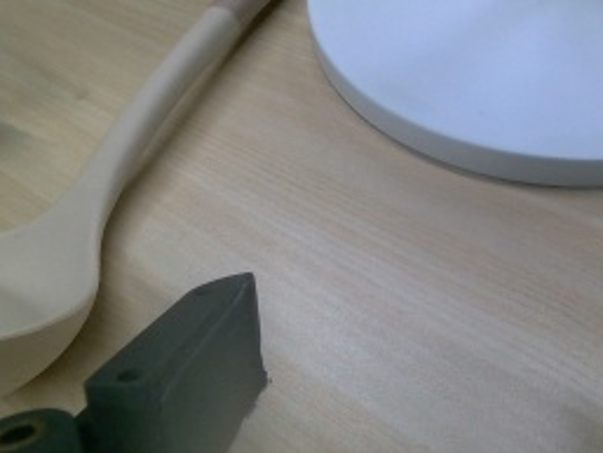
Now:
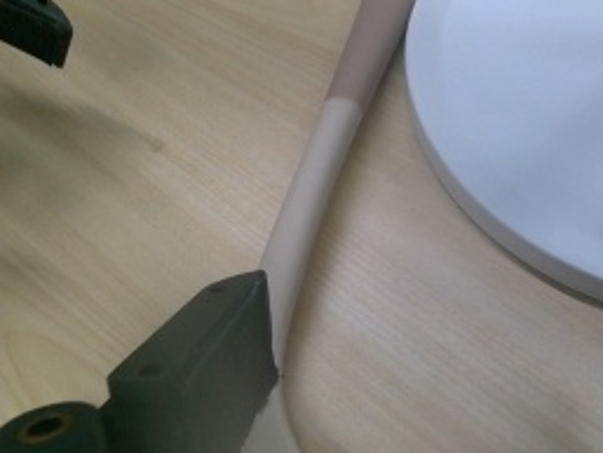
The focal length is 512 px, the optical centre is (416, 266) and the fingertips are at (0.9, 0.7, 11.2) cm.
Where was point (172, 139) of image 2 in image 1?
[96, 88]
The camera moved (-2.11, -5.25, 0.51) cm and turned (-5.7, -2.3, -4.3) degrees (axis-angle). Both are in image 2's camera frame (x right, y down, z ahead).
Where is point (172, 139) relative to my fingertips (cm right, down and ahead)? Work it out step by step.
Same point in image 1: (96, 88)
Lens distortion: small
Without the rotation = (96, 88) rotated by (5.7, 2.3, 4.3) degrees = (127, 10)
Shift in y = 10 - 139 = -129 px
Pixels from centre = 10 - 266 = -256 px
Depth = (focal length * move down - pixels from centre * move ahead) / shift = (512 * (-5.25) - (-256) * 0.51) / (-129) = (-2688 - (-130.56)) / (-129) = -2557.44 / (-129) = 19.8 cm
Right of the camera = (x - centre x) * depth / focal length = (172 - 416) * 19.8 / 512 = -9.4 cm
Down from the camera = (y - centre y) * depth / focal length = (139 - 266) * 19.8 / 512 = -4.9 cm
Offset = (right, down, depth) - fingertips = (-9.4, -4.9, 19.8) - (0.9, 0.7, 11.2) = (-10.3, -5.6, 8.6) cm
Between the fingers? no
